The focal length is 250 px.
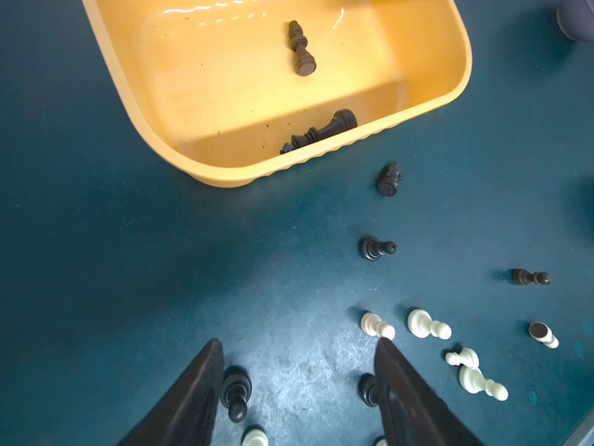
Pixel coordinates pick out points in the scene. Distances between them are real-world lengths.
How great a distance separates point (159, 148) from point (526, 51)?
0.435 metres

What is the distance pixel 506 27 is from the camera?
0.302 metres

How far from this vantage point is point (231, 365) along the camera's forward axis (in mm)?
173

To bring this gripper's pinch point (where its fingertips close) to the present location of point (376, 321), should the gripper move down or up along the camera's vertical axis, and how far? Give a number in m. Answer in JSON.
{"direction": "down", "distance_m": 0.023}

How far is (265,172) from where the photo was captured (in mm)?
130

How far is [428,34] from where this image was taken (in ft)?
0.662

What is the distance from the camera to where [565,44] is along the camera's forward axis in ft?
1.090

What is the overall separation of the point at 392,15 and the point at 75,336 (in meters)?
0.336

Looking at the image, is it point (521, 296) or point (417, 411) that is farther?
point (521, 296)

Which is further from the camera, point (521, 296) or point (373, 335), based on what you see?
point (521, 296)

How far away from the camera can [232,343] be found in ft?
0.572

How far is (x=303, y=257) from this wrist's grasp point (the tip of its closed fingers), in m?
0.103

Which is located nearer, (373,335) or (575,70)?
(373,335)

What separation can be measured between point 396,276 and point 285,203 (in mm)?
113

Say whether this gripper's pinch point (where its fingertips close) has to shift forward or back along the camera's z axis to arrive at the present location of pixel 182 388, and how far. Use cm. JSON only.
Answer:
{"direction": "back", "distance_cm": 2.5}

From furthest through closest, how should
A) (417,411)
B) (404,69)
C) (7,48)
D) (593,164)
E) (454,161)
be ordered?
(593,164) → (454,161) → (404,69) → (7,48) → (417,411)

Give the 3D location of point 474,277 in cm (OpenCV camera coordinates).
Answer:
(17.1, 4.9, 24.0)

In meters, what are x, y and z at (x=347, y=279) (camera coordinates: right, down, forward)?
(0.041, 0.043, 0.204)

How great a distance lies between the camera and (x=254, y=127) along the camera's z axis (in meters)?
0.196

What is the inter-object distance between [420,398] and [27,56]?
275 mm

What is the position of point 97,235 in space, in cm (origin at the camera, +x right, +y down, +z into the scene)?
(-12.8, 0.8, 16.1)

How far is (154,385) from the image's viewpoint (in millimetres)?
159

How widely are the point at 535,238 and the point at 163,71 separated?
387 mm

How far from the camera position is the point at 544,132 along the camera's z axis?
0.972 feet

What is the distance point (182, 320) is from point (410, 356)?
18.2 cm

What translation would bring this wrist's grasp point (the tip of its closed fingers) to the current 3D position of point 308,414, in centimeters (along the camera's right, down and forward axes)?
(0.8, 8.1, 8.6)

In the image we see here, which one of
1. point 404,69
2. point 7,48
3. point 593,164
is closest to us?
point 7,48
